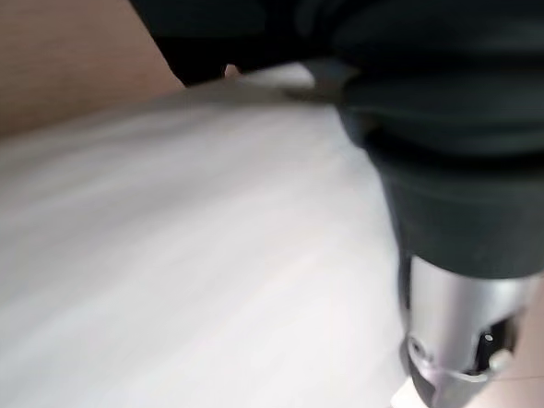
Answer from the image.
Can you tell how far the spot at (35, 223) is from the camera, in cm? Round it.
8 cm
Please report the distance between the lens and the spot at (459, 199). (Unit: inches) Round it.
3 in
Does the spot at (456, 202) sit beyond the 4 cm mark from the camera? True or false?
true
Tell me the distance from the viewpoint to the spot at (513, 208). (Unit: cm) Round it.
7 cm
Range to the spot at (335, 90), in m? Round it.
0.11 m
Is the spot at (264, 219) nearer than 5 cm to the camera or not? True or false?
false
